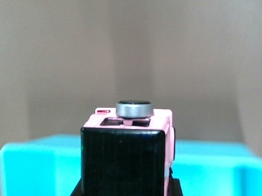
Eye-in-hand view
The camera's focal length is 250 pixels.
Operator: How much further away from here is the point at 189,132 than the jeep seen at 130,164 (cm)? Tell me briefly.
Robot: Roughly 22.0 centimeters farther from the camera.
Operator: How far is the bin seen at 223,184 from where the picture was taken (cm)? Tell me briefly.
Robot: Maybe 34.1 centimeters.
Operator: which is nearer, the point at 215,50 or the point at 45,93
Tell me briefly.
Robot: The point at 215,50, I think.
